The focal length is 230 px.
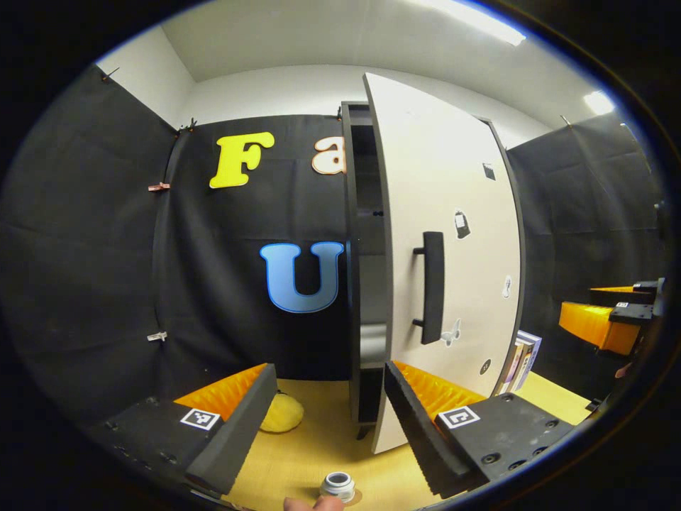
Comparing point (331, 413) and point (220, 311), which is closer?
point (331, 413)

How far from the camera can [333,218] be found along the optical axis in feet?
2.984

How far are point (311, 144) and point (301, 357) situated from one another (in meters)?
1.070

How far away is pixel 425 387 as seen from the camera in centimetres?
10.1

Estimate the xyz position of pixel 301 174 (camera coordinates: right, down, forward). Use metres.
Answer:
(-0.163, -0.400, 0.916)

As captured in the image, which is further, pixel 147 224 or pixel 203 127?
pixel 203 127

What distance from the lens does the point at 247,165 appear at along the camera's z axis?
89.3 centimetres

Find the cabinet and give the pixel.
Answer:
(352, 248)

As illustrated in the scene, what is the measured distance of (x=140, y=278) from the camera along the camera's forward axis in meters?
0.647

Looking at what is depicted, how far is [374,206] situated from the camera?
2.404ft

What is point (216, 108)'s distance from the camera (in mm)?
909

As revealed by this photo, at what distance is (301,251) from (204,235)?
0.430 m

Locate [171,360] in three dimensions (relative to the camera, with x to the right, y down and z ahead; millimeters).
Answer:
(-760, 541, 712)

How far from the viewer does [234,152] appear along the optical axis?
0.885m

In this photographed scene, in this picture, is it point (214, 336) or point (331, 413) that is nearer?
point (331, 413)

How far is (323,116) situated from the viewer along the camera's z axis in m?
0.935

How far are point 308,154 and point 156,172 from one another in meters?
0.738

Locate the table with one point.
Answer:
(308, 454)

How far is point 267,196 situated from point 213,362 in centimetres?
87.8
